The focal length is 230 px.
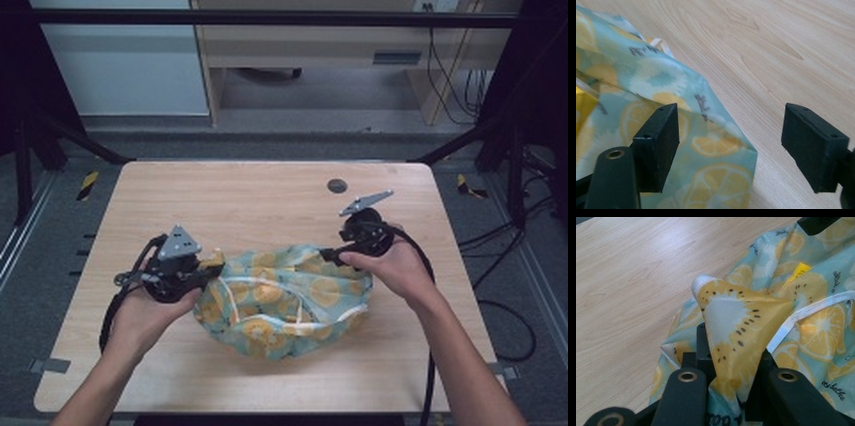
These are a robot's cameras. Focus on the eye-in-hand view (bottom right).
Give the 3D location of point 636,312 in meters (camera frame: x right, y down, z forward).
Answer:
(-0.105, -0.012, 0.301)

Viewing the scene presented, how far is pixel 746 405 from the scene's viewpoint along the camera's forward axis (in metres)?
0.082

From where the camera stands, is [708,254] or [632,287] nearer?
[632,287]

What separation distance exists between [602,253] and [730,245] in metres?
0.209

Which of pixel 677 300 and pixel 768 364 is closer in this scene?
pixel 768 364

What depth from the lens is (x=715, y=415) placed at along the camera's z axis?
0.074 metres

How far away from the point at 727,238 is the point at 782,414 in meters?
0.369

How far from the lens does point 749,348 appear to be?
0.080 m

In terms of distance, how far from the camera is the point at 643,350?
0.269m

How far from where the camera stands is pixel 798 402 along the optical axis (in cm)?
6.3

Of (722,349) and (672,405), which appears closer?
(672,405)

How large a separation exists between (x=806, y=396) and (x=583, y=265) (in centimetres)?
38.3

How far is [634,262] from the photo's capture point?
35.6 centimetres

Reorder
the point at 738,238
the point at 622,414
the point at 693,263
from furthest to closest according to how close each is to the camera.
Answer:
the point at 738,238 → the point at 693,263 → the point at 622,414

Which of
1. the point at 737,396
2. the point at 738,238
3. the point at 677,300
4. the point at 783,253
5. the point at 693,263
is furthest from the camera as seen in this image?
the point at 738,238

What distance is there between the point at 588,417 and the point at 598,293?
17.0 cm

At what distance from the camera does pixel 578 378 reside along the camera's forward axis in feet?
0.807

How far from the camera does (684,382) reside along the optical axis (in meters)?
0.070

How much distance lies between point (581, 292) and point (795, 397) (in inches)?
13.26

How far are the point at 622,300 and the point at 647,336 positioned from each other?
2.77 inches

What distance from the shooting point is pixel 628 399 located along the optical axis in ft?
0.770

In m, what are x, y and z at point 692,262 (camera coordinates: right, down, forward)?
(-0.037, -0.092, 0.359)

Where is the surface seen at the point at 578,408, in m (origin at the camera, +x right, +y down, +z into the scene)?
(-0.141, 0.090, 0.227)
